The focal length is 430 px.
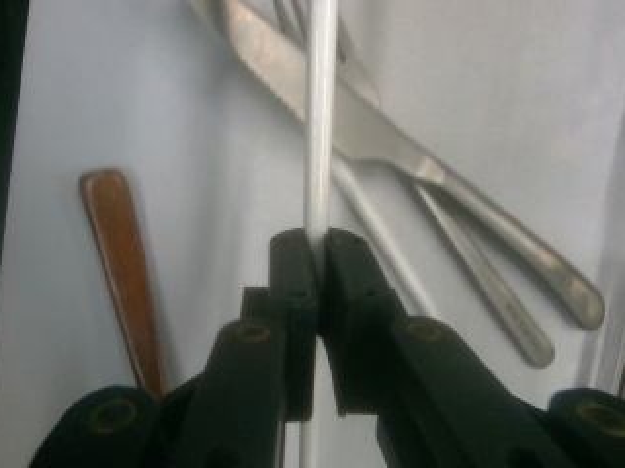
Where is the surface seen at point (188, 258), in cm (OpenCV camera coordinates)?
(-4.7, 0.9, 15.6)

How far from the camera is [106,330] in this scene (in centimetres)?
15.0

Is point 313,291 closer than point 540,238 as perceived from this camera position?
Yes

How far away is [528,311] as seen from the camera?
0.634 feet

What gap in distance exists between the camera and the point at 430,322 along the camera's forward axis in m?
0.073

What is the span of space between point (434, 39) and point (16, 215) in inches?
6.66

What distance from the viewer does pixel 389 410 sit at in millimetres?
68

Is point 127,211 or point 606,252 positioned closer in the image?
point 127,211

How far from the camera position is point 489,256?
185mm

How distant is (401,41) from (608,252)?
0.133m

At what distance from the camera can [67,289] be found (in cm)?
14.6

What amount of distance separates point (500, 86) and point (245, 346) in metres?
0.164

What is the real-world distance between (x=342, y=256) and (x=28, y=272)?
4.76 inches

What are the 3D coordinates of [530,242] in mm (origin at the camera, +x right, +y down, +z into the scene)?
(89, 4, 182)

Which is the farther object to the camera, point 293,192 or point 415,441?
point 293,192

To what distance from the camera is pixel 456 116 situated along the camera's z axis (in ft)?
0.579

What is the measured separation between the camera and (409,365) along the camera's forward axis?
2.44 inches
